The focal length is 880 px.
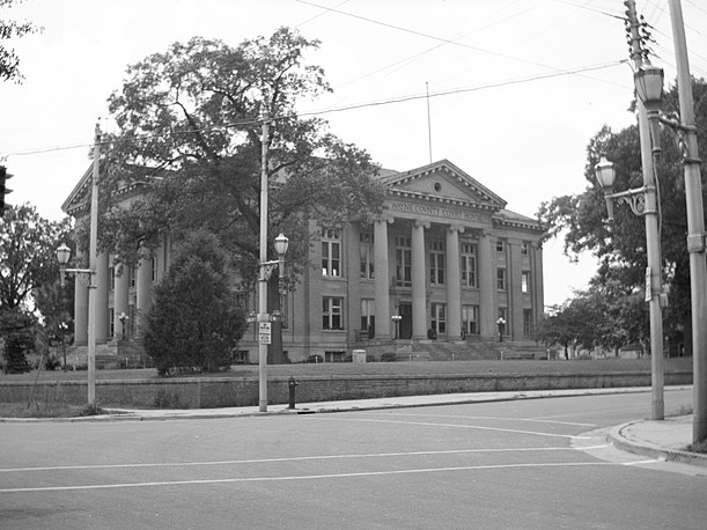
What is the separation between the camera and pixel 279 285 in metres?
48.0

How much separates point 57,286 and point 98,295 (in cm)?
1066

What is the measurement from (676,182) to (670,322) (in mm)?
11545

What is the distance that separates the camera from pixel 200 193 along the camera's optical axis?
145ft

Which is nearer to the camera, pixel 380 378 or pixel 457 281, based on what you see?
pixel 380 378

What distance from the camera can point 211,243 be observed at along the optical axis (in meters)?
35.2

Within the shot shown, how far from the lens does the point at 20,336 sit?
196 feet

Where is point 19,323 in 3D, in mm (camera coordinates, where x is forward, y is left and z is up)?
(63003, 24210, -4230)

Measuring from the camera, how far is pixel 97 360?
58.1 metres

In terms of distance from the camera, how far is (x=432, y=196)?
227ft

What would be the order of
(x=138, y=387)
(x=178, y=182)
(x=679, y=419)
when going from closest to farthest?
(x=679, y=419) < (x=138, y=387) < (x=178, y=182)

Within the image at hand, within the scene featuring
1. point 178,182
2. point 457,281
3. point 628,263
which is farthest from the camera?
point 457,281

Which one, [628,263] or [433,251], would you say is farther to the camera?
[433,251]

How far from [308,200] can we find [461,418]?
23441 mm

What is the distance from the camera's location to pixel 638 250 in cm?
5007

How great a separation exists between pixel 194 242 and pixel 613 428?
20602 mm

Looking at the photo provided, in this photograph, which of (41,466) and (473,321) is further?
(473,321)

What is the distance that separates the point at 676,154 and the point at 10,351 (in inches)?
1693

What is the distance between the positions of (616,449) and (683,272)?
124ft

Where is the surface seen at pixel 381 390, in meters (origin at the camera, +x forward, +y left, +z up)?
(35.12, -1.10, -5.00)

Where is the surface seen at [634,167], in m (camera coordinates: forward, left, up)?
(48.98, -15.45, 5.38)

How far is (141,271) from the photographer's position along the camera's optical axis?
6513cm

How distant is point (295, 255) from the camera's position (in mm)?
45987
